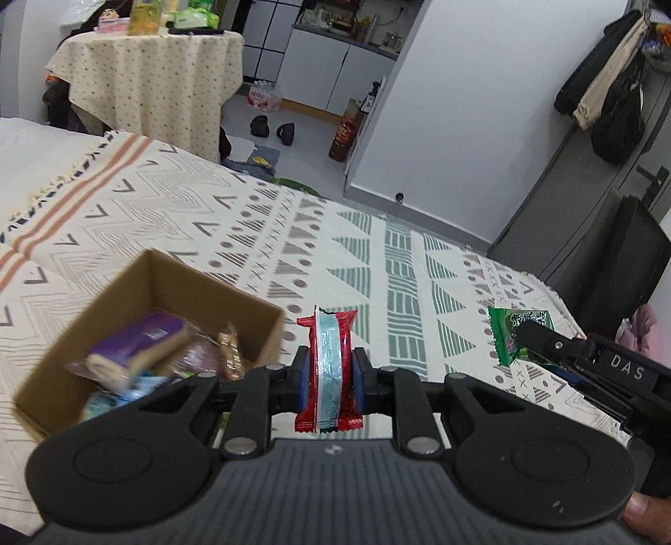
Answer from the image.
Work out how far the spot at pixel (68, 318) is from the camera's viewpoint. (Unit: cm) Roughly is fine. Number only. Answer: 27
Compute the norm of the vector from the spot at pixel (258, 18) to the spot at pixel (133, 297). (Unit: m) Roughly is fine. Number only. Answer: 3.24
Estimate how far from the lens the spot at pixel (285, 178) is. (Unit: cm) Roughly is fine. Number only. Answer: 155
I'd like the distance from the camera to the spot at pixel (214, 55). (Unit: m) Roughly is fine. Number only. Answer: 0.61
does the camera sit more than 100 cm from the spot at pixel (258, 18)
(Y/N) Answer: Y.
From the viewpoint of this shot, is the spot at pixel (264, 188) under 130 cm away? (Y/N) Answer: Y.
